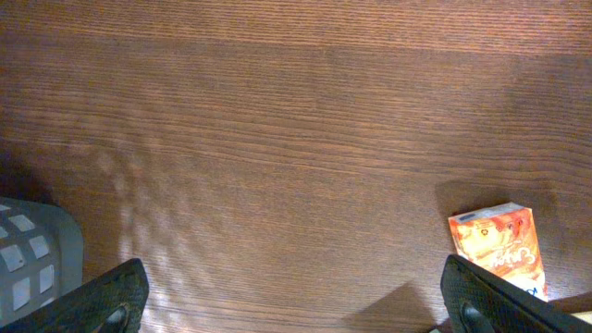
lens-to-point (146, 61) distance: 273 millimetres
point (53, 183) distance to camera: 304 millimetres
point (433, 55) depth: 239 millimetres
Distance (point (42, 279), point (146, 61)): 205 millimetres
